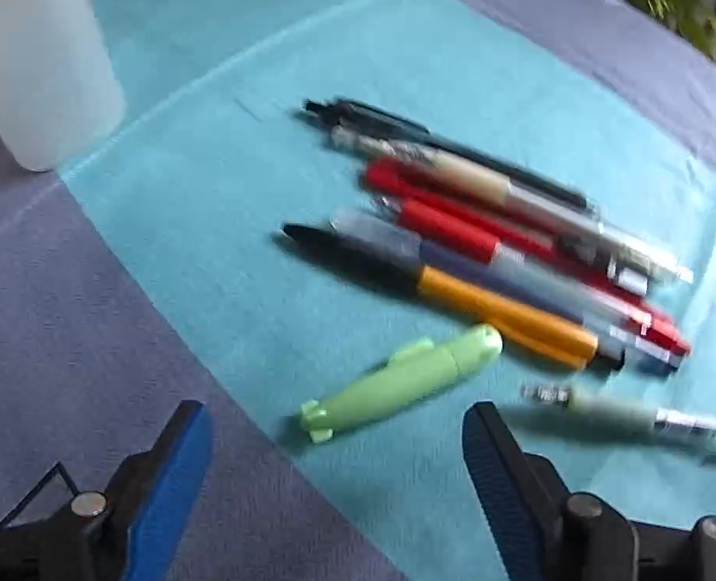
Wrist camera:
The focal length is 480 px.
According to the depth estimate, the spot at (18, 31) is 0.129 metres from the camera.
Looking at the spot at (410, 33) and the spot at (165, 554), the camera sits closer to the spot at (165, 554).
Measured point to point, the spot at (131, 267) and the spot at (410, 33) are 0.194 metres apart.
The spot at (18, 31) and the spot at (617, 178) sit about 0.266 metres from each other.
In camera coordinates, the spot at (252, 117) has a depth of 0.204 metres.
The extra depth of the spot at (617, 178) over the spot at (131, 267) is 0.032 metres.
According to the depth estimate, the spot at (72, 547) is 0.059 metres from the camera.
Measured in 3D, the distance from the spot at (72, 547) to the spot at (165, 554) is 0.021 metres.
